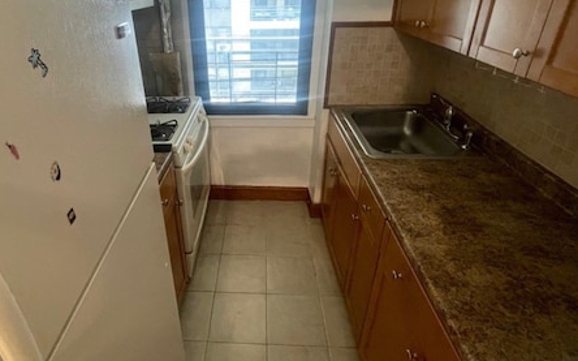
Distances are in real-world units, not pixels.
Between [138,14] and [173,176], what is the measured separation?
1.28 metres

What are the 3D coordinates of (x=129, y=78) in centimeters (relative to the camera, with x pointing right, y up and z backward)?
(-43, 27, -91)

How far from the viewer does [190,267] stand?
81.6 inches

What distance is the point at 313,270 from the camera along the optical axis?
7.70 feet

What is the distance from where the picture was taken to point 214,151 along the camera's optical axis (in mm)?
2747

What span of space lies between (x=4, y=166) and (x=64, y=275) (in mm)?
242

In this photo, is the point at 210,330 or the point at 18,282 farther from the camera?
the point at 210,330

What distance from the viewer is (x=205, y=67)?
8.15 feet

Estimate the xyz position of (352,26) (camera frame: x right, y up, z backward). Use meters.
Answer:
(0.36, 0.92, -2.17)

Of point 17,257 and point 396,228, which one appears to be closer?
point 17,257

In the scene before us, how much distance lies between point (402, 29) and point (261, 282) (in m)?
1.67

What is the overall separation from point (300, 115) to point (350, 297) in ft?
4.32

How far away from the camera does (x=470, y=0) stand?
4.61 ft

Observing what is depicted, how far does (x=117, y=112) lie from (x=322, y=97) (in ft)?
5.75

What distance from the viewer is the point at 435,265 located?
1.12 metres

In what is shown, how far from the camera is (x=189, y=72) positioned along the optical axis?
2.46 m

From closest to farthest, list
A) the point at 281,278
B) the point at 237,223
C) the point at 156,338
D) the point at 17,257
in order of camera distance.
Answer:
1. the point at 17,257
2. the point at 156,338
3. the point at 281,278
4. the point at 237,223

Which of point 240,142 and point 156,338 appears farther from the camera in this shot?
point 240,142

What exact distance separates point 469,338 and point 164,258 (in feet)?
3.03

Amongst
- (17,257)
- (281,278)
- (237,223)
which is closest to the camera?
(17,257)

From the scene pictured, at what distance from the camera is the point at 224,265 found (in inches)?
91.5

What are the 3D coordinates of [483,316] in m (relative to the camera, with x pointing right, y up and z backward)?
(0.47, -0.33, -0.97)

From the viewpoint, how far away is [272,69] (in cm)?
256
